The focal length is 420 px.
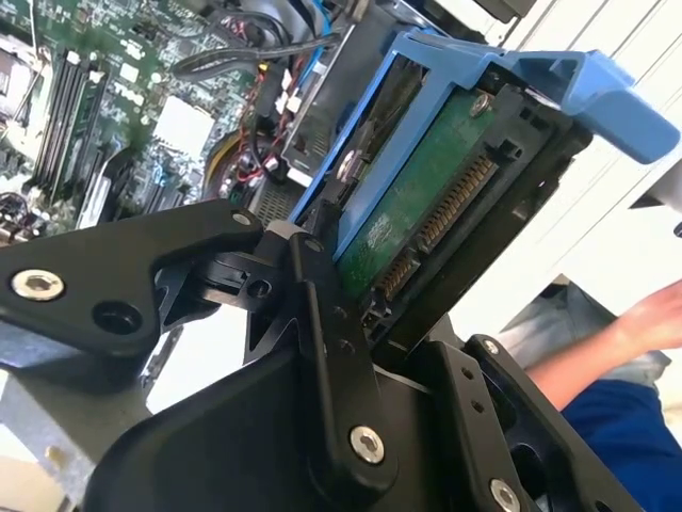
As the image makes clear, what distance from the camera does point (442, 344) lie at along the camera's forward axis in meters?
0.107

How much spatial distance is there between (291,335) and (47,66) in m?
0.413

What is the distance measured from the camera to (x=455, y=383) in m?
0.093

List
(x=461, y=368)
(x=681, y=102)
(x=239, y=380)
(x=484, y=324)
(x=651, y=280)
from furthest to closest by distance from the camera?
1. (x=651, y=280)
2. (x=484, y=324)
3. (x=681, y=102)
4. (x=461, y=368)
5. (x=239, y=380)

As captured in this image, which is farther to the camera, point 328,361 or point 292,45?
point 292,45

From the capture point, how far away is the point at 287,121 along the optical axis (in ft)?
1.127

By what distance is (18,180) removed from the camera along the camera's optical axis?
42.3cm

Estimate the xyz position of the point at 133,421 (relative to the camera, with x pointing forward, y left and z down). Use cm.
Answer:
(6.6, 3.2, 2.6)

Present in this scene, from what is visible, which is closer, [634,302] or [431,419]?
[431,419]

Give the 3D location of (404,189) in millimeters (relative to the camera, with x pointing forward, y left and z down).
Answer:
(112, -17, -17)

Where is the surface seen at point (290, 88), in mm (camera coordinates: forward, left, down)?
(328, 38, -129)

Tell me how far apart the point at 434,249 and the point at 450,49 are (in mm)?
57

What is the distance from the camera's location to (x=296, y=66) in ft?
1.045

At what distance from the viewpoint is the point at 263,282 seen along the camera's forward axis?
110mm

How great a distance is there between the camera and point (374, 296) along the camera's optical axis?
0.354ft

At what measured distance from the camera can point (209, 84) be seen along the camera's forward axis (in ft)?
1.236

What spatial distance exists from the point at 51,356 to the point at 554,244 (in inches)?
20.28

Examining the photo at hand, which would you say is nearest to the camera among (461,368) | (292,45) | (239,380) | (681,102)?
(239,380)

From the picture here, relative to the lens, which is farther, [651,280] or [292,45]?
[651,280]

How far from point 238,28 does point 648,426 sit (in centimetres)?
89.6

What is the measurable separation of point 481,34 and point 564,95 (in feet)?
0.559

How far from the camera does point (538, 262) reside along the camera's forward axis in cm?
49.9

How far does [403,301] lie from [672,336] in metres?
0.774
